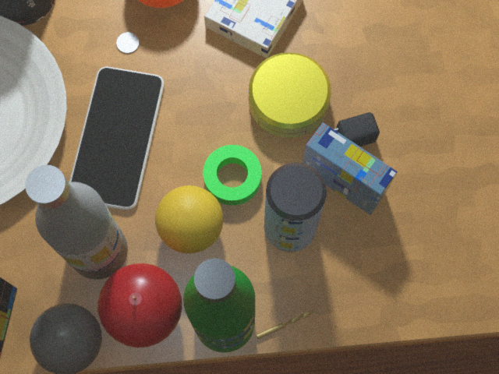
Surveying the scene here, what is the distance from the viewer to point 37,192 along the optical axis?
2.113 feet

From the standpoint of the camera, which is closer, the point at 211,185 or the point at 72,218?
the point at 72,218

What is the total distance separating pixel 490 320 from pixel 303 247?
0.645ft

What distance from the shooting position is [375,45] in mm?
931

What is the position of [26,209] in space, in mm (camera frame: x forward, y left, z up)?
(880, 229, -23)

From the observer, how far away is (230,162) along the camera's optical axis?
2.921ft

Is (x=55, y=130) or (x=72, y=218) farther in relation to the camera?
(x=55, y=130)

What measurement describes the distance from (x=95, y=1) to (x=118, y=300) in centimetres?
35.3

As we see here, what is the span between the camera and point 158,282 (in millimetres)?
791

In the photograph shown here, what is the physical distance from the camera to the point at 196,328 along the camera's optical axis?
2.336ft

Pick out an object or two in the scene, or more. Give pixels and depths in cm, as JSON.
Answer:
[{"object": "coin", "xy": [128, 43], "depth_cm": 93.1}]

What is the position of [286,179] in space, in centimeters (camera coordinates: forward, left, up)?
(74.8, -3.2, 0.6)

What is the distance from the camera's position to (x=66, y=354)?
2.551 feet

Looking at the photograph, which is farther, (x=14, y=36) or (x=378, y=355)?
(x=378, y=355)

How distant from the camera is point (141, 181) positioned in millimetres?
881

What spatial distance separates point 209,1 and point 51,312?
0.381 meters

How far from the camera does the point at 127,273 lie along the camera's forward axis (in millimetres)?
794

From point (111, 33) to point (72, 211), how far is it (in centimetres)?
31.2
